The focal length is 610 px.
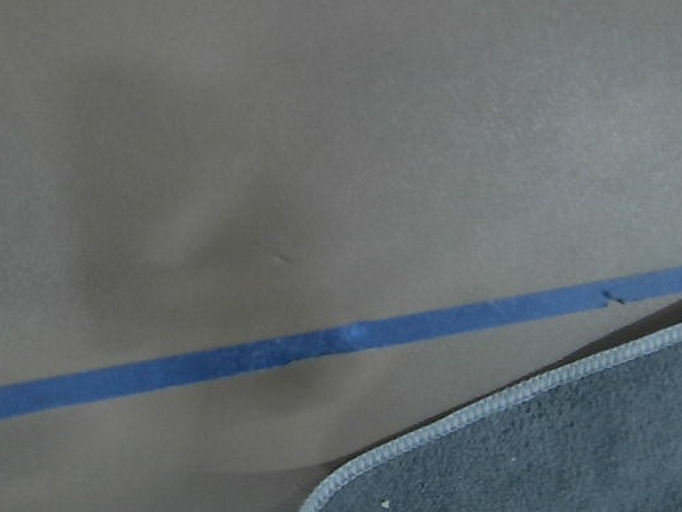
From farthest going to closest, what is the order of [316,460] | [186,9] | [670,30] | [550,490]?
[550,490], [316,460], [670,30], [186,9]

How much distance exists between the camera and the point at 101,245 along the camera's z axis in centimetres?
14.2

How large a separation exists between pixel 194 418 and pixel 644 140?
145mm

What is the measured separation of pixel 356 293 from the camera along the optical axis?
0.543ft

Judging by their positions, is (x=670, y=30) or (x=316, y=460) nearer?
(x=670, y=30)

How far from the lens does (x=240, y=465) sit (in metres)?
0.180

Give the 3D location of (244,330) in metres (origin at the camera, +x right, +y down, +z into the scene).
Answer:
(-0.026, 0.020, 0.162)

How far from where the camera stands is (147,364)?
0.522 feet

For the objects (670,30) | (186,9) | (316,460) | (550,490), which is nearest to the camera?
(186,9)

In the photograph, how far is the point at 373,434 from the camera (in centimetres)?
18.7

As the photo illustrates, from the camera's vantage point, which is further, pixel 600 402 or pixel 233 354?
pixel 600 402

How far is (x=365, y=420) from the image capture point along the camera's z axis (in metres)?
0.184

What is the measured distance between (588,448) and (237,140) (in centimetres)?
15.9

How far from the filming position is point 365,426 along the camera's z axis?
0.185 meters

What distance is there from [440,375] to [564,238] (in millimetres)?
54

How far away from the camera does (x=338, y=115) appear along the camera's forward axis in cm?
14.2

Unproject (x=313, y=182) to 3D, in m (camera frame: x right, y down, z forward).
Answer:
(-0.007, -0.018, 0.148)

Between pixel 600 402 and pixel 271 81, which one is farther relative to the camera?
pixel 600 402

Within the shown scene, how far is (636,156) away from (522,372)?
0.238 ft

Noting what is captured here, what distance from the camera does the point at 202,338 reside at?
160mm

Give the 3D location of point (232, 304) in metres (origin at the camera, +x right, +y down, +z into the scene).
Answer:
(-0.028, 0.013, 0.157)

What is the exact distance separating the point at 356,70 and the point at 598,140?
70mm

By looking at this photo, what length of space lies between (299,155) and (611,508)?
0.176m
